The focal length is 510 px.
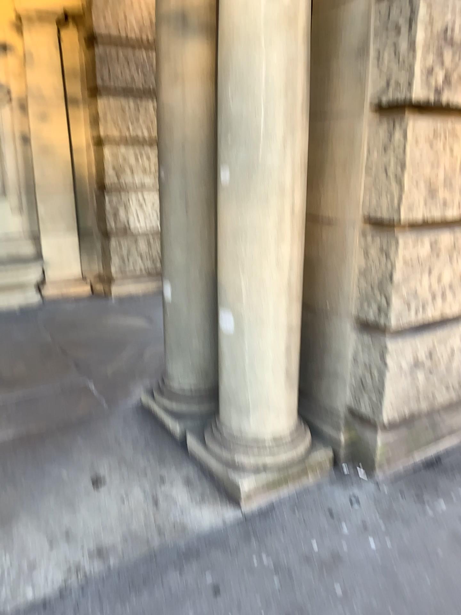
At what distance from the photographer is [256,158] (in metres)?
2.18

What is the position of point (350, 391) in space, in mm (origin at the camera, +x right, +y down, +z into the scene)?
(649, 487, 2734)

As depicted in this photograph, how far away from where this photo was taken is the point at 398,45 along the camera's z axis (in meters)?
2.18

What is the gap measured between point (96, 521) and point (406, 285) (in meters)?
1.81

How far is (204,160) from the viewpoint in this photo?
276 centimetres

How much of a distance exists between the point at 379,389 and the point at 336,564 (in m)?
0.87

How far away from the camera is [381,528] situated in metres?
2.24

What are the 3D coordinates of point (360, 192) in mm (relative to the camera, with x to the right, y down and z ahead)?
(623, -518, 2434)

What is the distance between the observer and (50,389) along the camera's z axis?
11.4 feet

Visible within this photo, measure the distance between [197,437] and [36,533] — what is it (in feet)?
2.96

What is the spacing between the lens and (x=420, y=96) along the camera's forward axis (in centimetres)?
225

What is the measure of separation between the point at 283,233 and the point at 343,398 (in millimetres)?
1039

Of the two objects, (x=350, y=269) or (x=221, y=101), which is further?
(x=350, y=269)

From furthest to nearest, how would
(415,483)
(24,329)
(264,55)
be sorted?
(24,329), (415,483), (264,55)

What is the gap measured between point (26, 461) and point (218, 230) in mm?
1576

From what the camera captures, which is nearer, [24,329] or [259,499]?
[259,499]

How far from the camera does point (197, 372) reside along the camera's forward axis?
3.10 meters

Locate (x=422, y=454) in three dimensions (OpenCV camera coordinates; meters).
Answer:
(1.06, 0.84, 2.81)

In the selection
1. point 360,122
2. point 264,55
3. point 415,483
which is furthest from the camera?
point 415,483

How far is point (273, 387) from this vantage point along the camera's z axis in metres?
2.48

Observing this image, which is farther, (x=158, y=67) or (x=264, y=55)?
(x=158, y=67)

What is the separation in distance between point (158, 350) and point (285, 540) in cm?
225

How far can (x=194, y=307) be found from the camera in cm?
298
